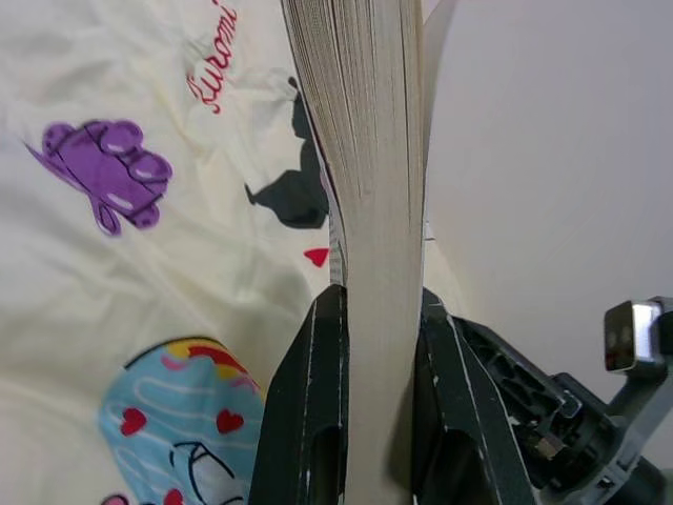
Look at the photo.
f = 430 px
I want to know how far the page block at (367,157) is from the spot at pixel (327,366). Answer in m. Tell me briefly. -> Around 0.04 metres.
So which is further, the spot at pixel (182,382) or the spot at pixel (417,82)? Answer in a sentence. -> That would be the spot at pixel (182,382).
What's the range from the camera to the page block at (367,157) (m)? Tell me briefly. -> Looks like 0.08 metres.
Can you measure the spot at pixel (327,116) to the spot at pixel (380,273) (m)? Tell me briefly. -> Best guess: 0.03 metres.
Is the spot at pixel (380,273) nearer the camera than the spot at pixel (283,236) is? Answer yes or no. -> Yes.
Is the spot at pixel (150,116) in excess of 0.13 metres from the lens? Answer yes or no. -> Yes.
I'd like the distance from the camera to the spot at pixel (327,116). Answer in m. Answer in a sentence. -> It's roughly 0.08 metres from the lens.
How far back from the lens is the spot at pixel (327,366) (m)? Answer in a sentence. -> Its depth is about 0.07 metres.
